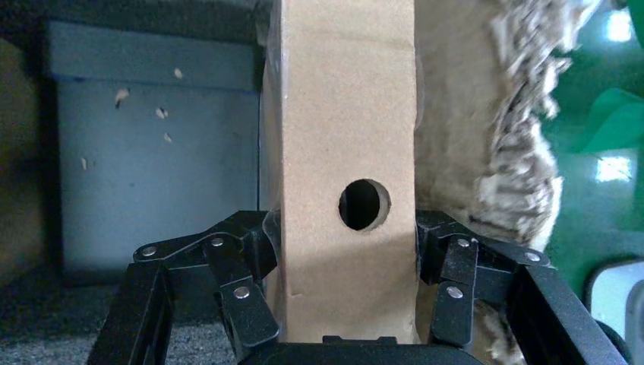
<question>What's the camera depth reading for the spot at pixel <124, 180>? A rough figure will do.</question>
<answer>approx. 12 inches</answer>
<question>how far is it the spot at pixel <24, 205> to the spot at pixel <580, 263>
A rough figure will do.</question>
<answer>approx. 65 inches</answer>
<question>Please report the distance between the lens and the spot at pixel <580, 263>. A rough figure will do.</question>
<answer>approx. 51 inches</answer>
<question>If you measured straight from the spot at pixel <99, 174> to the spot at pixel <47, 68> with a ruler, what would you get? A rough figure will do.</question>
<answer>approx. 4 inches</answer>
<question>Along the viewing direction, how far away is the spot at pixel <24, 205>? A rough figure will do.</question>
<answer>approx. 11 inches</answer>
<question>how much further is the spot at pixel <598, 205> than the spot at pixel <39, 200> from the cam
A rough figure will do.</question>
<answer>approx. 40 inches</answer>
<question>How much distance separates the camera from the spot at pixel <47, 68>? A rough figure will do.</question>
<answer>approx. 10 inches</answer>
